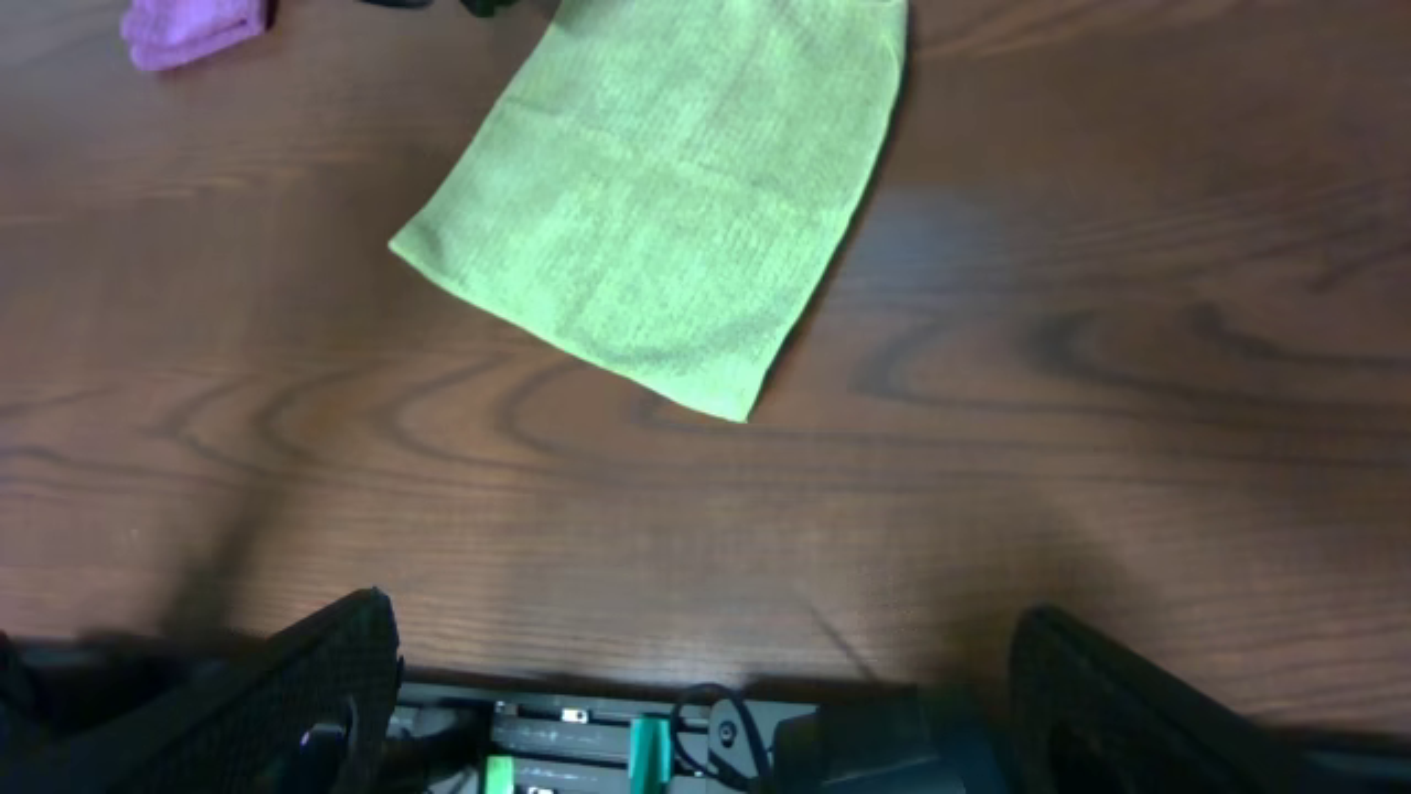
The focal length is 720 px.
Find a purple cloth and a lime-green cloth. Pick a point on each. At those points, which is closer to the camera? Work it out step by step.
Purple cloth: pixel (179, 31), depth ≈ 67.7 cm
Lime-green cloth: pixel (633, 217), depth ≈ 48.2 cm
Depths: 48.2 < 67.7
Answer: lime-green cloth
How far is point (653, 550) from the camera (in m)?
0.41
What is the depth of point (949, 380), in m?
0.39
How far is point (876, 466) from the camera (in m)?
0.39
